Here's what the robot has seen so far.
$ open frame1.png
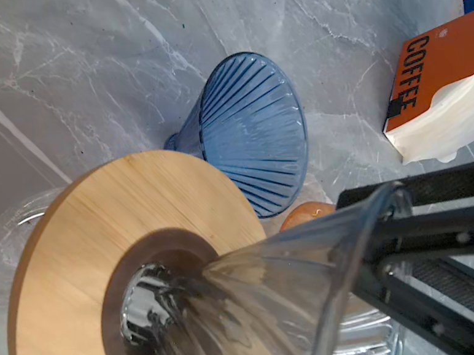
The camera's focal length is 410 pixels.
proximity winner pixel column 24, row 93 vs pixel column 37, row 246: Pixel column 37, row 246.
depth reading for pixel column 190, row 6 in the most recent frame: 337 millimetres.
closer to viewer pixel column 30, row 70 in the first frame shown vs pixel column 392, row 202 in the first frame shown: Pixel column 392, row 202 in the first frame shown.
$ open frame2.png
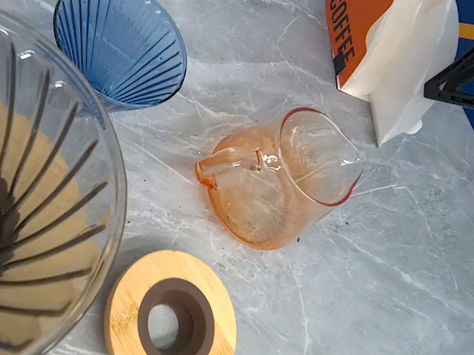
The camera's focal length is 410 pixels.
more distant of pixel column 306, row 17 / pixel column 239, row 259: Pixel column 306, row 17.
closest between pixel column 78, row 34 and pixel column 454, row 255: Pixel column 78, row 34.
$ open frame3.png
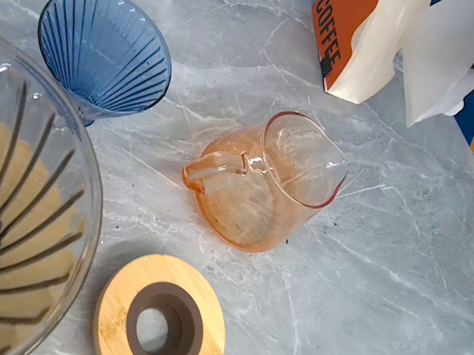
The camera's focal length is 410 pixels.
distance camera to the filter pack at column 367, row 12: 488 millimetres.
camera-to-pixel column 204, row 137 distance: 401 millimetres.
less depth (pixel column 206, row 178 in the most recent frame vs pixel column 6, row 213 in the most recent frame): Pixel column 6, row 213 in the most recent frame.
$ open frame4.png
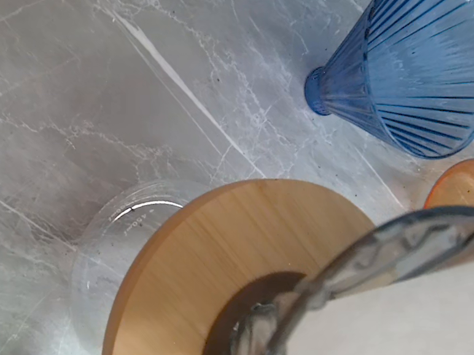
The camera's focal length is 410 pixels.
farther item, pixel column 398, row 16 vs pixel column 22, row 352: Pixel column 398, row 16.
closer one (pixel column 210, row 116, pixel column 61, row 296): Pixel column 61, row 296.
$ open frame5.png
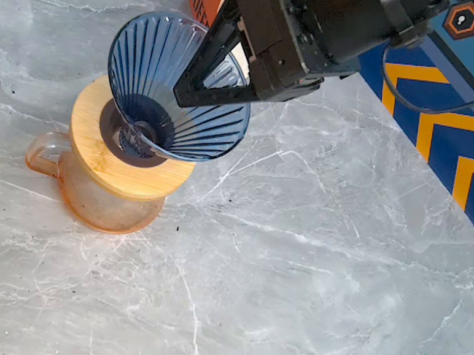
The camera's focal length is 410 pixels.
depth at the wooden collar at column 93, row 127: 283 millimetres.
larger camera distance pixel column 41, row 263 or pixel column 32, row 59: Pixel column 32, row 59.
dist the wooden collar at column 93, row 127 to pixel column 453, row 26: 540 millimetres.
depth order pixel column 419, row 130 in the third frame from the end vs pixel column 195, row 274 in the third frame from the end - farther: Pixel column 419, row 130 in the third frame from the end.
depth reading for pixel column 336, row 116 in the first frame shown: 468 millimetres.
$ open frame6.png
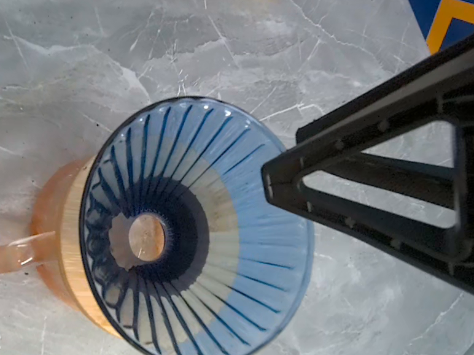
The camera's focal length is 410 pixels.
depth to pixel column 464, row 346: 495 millimetres.
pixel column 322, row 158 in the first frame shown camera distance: 446 millimetres.
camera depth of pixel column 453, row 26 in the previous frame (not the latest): 637 millimetres.
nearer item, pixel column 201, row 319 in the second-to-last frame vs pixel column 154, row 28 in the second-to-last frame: Pixel column 154, row 28 in the second-to-last frame.
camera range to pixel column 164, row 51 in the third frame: 307 millimetres.
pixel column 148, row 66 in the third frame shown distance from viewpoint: 310 millimetres.
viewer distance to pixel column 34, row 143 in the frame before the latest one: 336 millimetres.
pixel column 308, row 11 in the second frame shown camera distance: 552 millimetres.
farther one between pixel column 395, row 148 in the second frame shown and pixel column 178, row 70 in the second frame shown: Pixel column 395, row 148 in the second frame shown.
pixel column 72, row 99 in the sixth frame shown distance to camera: 291 millimetres.
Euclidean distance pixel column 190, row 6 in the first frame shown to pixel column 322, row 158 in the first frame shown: 196 millimetres.
